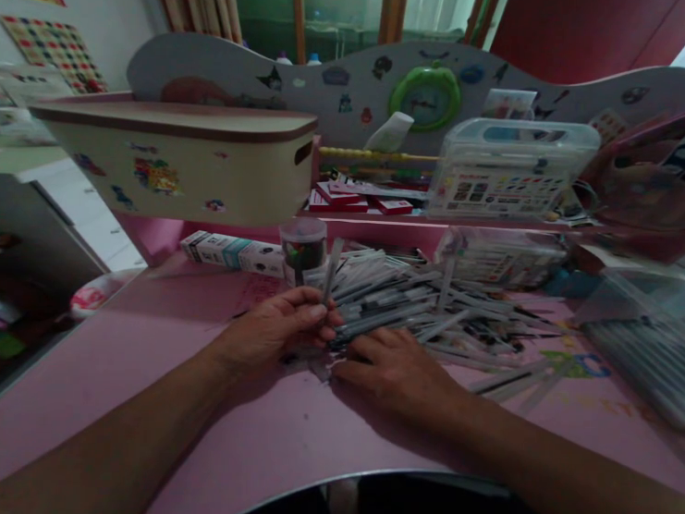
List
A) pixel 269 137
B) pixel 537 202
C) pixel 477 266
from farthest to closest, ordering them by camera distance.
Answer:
pixel 477 266 → pixel 537 202 → pixel 269 137

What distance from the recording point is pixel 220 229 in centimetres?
52.5

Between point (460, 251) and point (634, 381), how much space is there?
0.27m

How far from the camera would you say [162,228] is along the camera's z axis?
476mm

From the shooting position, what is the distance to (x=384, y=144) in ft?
1.19

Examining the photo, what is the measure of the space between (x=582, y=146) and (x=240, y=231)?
0.51 m

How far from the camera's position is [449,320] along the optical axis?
36.2 cm

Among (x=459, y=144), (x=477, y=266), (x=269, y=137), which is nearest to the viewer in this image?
(x=269, y=137)

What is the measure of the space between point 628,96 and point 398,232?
395 mm

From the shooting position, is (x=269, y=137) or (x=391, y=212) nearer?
(x=269, y=137)

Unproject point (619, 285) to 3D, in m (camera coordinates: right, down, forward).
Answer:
(0.311, 0.041, 0.310)

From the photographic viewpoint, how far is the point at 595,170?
369mm

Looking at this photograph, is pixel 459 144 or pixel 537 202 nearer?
pixel 459 144

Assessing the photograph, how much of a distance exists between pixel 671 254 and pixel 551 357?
285mm

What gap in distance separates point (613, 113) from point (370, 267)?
418 mm

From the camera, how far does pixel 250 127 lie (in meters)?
0.25

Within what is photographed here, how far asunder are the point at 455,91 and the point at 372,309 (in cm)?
37.5

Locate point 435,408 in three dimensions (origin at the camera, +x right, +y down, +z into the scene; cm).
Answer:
(7.7, 16.4, 24.6)

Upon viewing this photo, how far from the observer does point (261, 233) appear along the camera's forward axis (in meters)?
0.52

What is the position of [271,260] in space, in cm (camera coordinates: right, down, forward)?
(-10.6, 0.5, 44.3)

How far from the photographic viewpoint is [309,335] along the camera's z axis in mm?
328

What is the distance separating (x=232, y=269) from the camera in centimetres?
47.4
